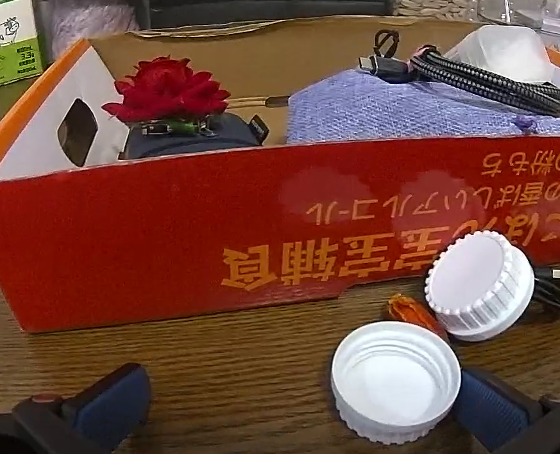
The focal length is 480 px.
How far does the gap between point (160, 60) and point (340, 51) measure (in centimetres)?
18.1

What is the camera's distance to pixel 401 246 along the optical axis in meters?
0.18

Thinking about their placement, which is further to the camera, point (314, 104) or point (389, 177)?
point (314, 104)

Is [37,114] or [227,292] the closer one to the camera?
[227,292]

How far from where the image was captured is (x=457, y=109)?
20.7 cm

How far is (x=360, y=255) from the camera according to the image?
17.5 cm

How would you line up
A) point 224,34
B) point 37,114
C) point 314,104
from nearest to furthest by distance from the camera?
point 37,114 < point 314,104 < point 224,34

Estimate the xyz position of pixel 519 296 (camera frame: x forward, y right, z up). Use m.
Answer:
(0.150, 0.083, -0.024)

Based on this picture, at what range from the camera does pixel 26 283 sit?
15.8cm

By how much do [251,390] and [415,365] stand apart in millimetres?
56

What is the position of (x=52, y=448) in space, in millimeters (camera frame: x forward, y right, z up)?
(72, -41, -39)

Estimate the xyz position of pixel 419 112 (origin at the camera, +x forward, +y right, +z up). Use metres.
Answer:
(0.215, 0.065, 0.055)

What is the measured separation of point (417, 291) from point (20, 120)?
18.6 centimetres

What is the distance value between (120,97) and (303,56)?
5.58 inches

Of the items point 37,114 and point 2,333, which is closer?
point 2,333

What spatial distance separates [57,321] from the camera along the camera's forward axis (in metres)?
0.17

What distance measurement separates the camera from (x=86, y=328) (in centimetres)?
17.7

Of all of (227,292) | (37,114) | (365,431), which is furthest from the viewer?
(37,114)

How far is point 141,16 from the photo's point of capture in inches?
20.45

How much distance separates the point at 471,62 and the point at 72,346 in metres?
0.28

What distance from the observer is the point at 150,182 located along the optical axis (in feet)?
0.47

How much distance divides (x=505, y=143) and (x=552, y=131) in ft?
0.18

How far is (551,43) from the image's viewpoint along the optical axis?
49.0 centimetres
